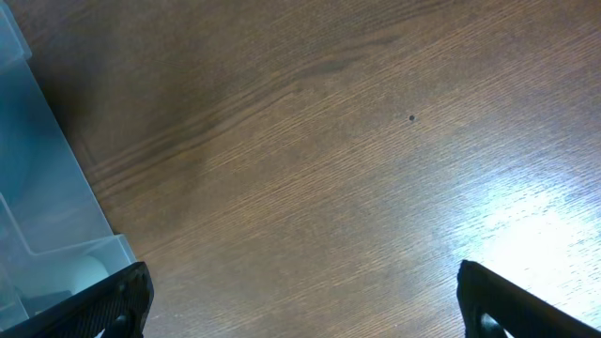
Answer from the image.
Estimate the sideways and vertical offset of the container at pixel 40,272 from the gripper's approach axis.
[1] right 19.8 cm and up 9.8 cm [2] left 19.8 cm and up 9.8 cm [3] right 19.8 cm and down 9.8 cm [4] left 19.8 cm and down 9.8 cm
4
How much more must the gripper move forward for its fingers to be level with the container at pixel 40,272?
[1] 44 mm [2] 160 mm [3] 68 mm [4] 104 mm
4
